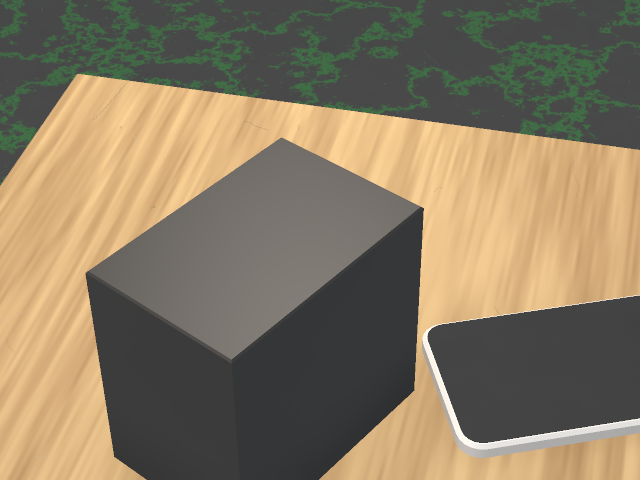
Input: At what distance from the camera does the box at [260, 323] appear? Answer in meters. Roughly is fine.
Output: approximately 0.46 metres
Input: Depth ordering question: point [131, 441] in front of point [163, 105] relative to the camera?
Output: yep
Input: Distance from camera to point [89, 346]: does it exceed 1.4 metres?
Output: nope
Input: What's the length of the vector from point [392, 321] to the box at [260, 323]? Answer in meters. Roughly is fine.
Output: approximately 0.08 metres
Input: closer one? point [432, 304] / point [366, 280]
Output: point [366, 280]
Input: Distance of point [392, 321] from the lens? Answer in meters. Roughly is fine.
Output: approximately 0.53 metres
Input: I want to know how far point [285, 440] is from the camera. Answer in meters. Roughly is fine.
Output: approximately 0.50 metres
Input: Determine the distance from point [131, 441] to point [163, 105]. Answer in meters. Roughly is fine.
Output: approximately 0.25 metres
